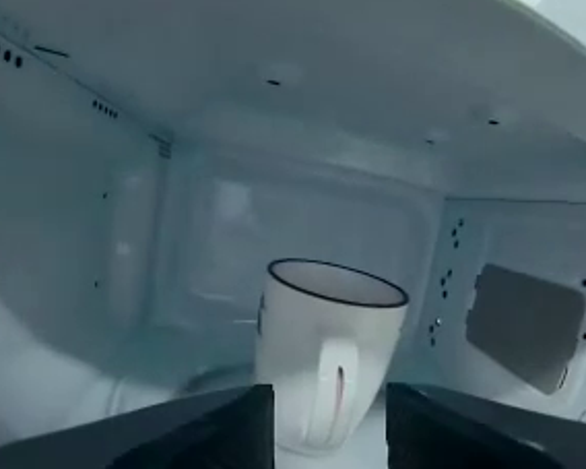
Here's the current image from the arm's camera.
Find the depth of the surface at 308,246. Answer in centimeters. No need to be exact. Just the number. 30
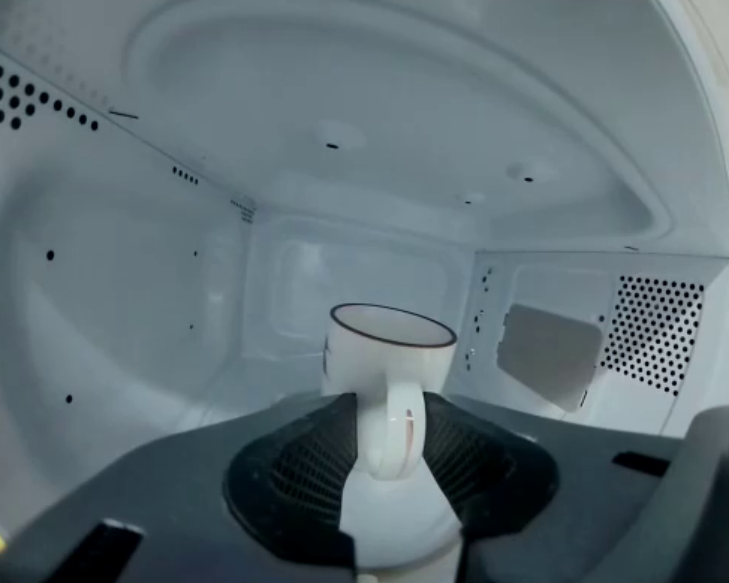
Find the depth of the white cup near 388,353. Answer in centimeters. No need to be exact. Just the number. 10
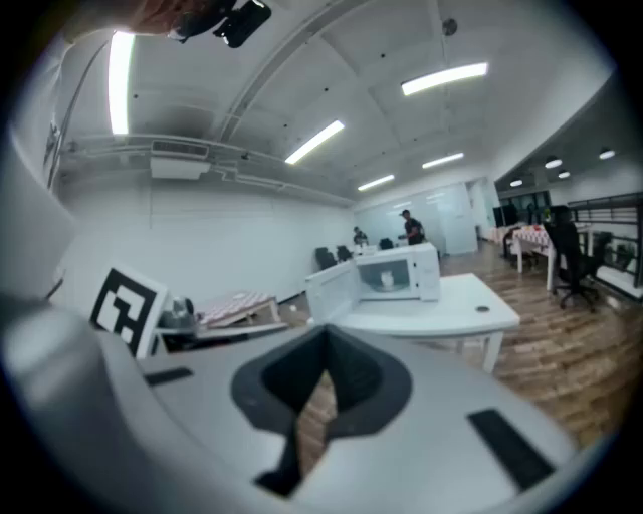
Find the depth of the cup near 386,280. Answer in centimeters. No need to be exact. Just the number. 84
